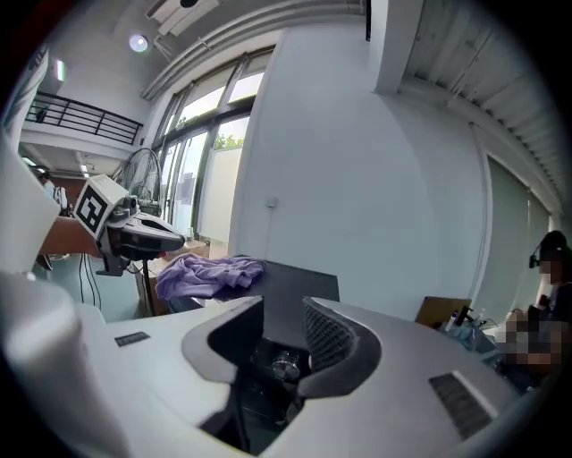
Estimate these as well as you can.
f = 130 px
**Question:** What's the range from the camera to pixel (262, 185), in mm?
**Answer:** 1039 mm

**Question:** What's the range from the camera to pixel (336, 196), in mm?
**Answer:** 871 mm

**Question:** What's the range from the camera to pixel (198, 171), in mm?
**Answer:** 1626 mm

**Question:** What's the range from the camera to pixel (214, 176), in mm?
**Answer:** 1591 mm

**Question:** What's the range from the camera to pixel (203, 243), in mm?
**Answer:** 1420 mm

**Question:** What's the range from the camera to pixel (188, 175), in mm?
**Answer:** 1745 mm

